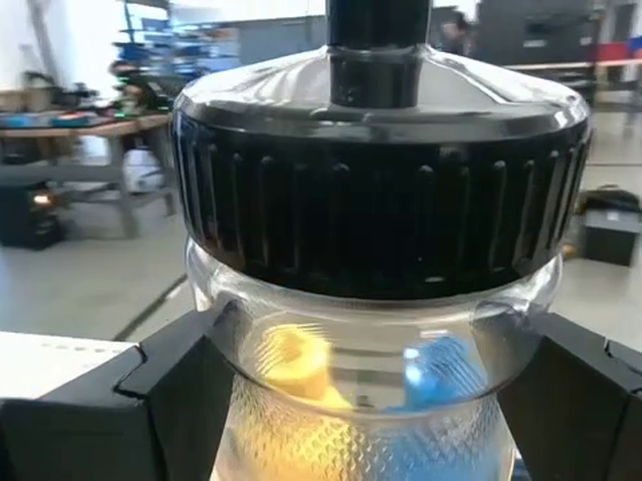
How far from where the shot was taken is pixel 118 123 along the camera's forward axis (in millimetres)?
3071

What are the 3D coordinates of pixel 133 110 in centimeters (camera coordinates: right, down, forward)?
(-149.8, -104.0, 346.6)

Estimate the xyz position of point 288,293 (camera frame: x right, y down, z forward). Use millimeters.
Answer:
(-5, 8, 63)

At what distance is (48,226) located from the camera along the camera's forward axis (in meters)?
3.20

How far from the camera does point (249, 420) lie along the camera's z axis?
8.0 cm

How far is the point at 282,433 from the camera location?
76 millimetres

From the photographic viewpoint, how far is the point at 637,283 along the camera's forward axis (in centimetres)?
231.0

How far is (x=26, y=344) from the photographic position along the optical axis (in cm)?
41.2

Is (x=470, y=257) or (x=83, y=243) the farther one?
(x=83, y=243)

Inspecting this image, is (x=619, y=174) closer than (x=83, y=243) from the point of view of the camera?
No

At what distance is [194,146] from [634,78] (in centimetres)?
656.3

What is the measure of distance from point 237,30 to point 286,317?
5.13 m

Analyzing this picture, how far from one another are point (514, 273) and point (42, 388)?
49.6 centimetres

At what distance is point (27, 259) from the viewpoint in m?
3.01

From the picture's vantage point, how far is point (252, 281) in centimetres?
6.5

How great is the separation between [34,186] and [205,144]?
363.9 centimetres

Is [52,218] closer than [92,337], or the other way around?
[92,337]
